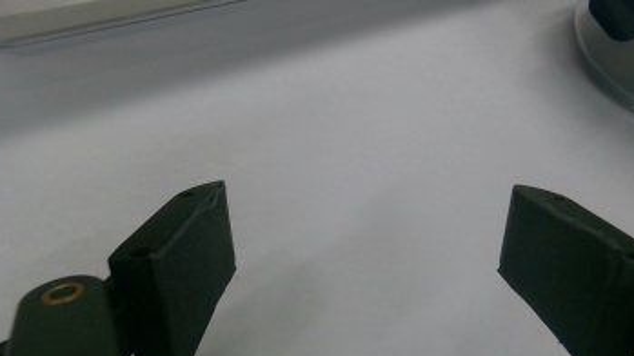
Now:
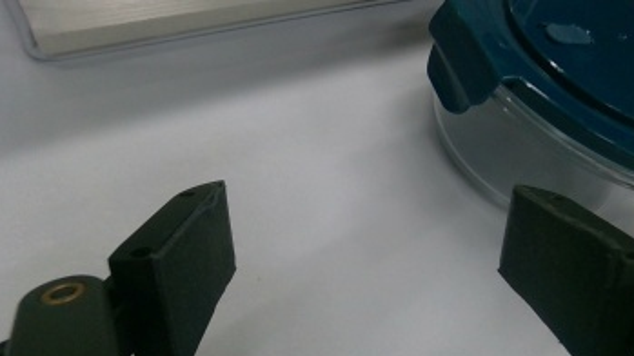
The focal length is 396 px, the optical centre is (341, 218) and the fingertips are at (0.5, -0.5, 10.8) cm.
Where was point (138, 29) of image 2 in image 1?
[102, 10]
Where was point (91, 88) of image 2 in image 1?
[52, 75]
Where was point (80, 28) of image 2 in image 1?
[35, 9]
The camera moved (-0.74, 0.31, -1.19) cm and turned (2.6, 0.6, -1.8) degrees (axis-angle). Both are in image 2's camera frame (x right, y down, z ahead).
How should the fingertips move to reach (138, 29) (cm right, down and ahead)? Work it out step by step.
Same point in image 1: (102, 10)
Lens distortion: small
Corrected for the turn = (102, 10) rotated by (-2.6, -0.6, 1.8) degrees = (108, 24)
Parallax in x = 108 - 138 = -30 px
Pixels from centre = 108 - 341 = -233 px
Depth = (focal length * move right - pixels from centre * move ahead) / parallax = (396 * (-0.74) - (-233) * (-1.19)) / (-30) = (-293.04 - 277.27) / (-30) = -570.31 / (-30) = 19.0 cm
Right of the camera = (x - centre x) * depth / focal length = (138 - 341) * 19.0 / 396 = -9.7 cm
Down from the camera = (y - centre y) * depth / focal length = (29 - 218) * 19.0 / 396 = -9.1 cm
From the fingertips = (right, down, depth) - fingertips = (-9.7, -9.1, 19.0) - (0.5, -0.5, 10.8) = (-10.2, -8.6, 8.2) cm
If I closed now, would that point be between the fingertips? no
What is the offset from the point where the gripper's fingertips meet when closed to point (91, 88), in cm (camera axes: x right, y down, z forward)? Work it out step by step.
Same point in image 1: (52, 75)
Lens distortion: small
Corrected for the turn = (52, 75) rotated by (-2.6, -0.6, 1.8) degrees = (55, 85)
Parallax in x = 55 - 91 = -36 px
Pixels from centre = 55 - 341 = -286 px
Depth = (focal length * move right - pixels from centre * move ahead) / parallax = (396 * (-0.74) - (-286) * (-1.19)) / (-36) = (-293.04 - 340.34) / (-36) = -633.38 / (-36) = 17.6 cm
Right of the camera: about -11.2 cm
Down from the camera: about -5.9 cm
From the fingertips = (right, down, depth) - fingertips = (-11.2, -5.9, 17.6) - (0.5, -0.5, 10.8) = (-11.7, -5.4, 6.8) cm
If I closed now, would that point be between the fingertips? no
